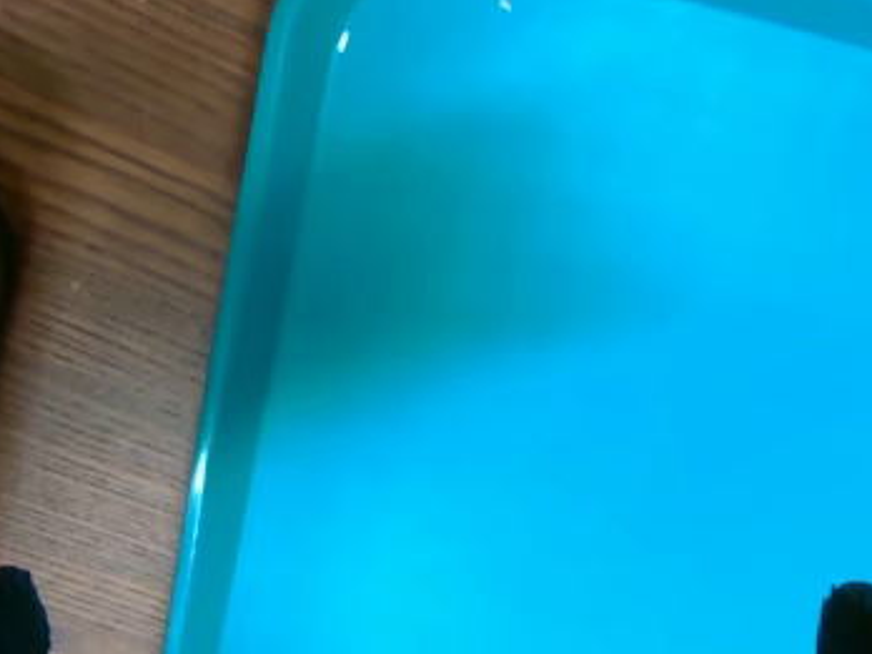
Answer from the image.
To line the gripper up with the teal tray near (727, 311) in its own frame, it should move 3.4in right and 1.2in down.
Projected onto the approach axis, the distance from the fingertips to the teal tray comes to 5.7in.
